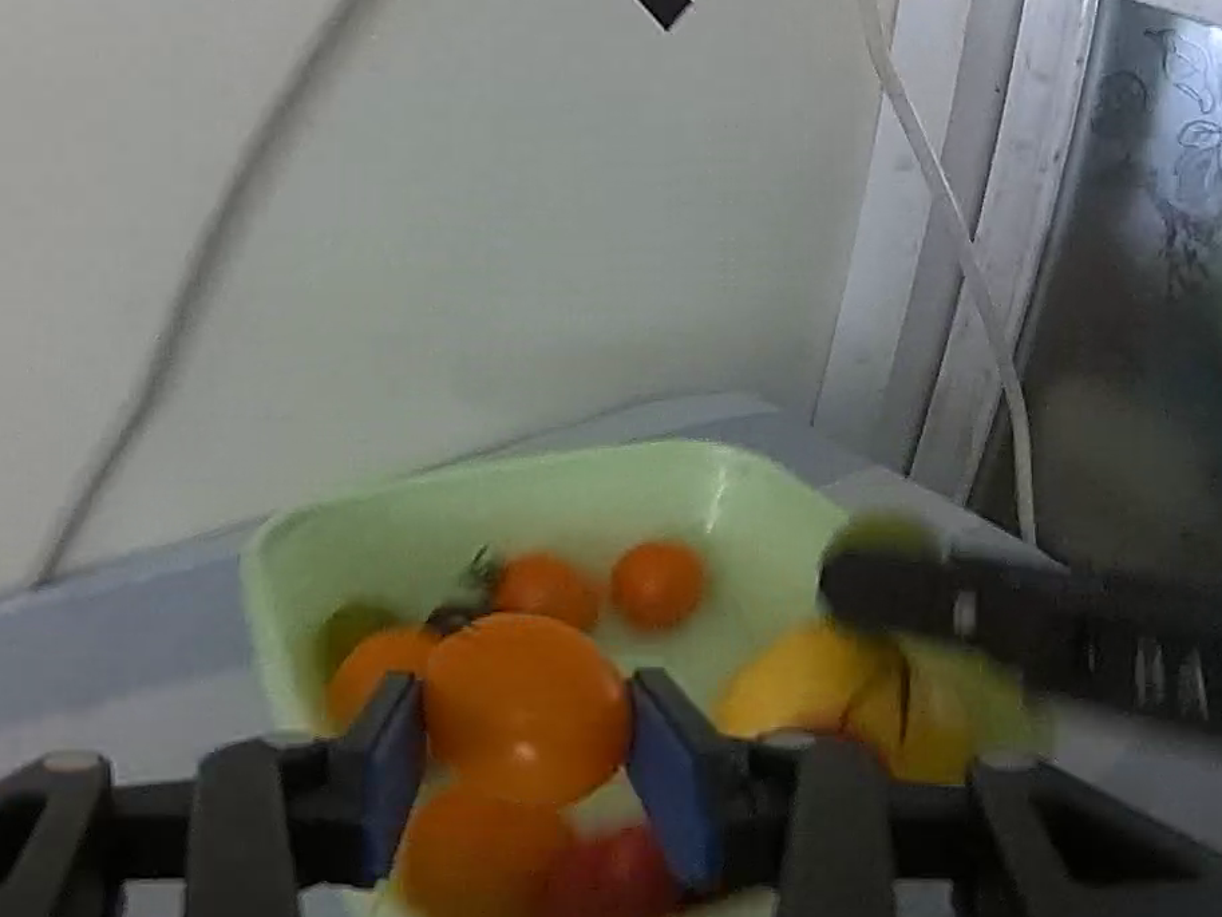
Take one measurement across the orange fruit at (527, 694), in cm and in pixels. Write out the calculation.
Physical size ≈ 2.8 cm
Edges: (527, 615), (527, 803)
Size in pixels = 803 - 615 = 188 px
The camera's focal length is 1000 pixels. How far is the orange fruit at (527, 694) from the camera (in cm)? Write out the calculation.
Depth = focal length * physical size / size in pixels = 1000 * 2.8 / 188 = 14.9 cm
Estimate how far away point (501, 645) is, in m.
0.145
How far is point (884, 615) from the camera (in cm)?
18.7
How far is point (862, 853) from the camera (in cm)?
7.6
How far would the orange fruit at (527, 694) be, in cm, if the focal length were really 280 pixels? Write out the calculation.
Depth = focal length * physical size / size in pixels = 280 * 2.8 / 188 = 4.2 cm
